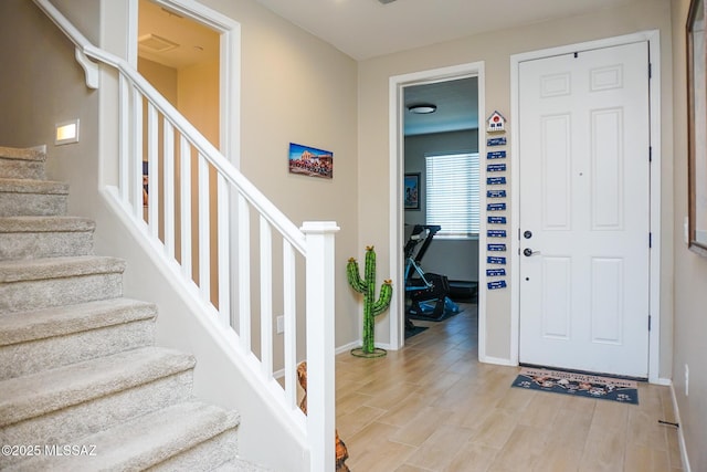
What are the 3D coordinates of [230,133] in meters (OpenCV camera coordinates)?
(-0.84, -0.70, 3.13)

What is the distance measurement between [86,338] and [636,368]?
138 inches

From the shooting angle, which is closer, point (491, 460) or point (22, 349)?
point (22, 349)

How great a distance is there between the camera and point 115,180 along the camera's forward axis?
7.55 ft

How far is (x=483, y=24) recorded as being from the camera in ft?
12.0

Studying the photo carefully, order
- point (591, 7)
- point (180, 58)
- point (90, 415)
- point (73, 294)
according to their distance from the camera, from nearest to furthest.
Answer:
point (90, 415)
point (73, 294)
point (591, 7)
point (180, 58)

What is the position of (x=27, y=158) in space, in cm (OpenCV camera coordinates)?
(-182, -43, 255)

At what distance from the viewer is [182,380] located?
1.86 meters

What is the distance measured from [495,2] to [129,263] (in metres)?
2.99

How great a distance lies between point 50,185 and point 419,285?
178 inches

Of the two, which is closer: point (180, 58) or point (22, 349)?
point (22, 349)

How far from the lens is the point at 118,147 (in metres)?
2.31

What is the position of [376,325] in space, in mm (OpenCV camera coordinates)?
(217, 856, 4363)

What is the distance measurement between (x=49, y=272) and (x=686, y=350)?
300 cm

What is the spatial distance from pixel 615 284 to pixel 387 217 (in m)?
1.95

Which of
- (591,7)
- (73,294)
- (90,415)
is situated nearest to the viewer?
(90,415)

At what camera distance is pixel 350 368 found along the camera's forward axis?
3.67m

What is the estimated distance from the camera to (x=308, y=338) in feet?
5.42

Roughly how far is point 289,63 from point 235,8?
1.97 feet

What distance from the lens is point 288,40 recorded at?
360 centimetres

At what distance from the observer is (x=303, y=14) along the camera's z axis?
3498 mm

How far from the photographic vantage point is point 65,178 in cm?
246
